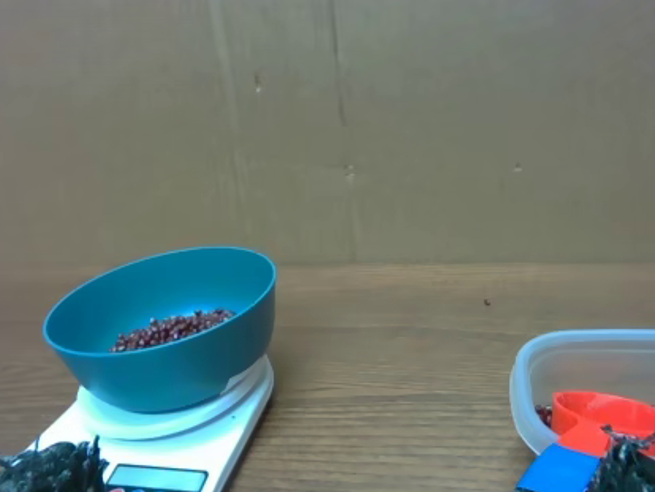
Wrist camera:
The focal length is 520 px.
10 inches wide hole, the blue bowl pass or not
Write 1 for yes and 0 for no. 1
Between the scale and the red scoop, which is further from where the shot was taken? scale
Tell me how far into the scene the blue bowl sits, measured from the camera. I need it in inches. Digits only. 12.7
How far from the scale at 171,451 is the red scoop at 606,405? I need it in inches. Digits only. 10.8
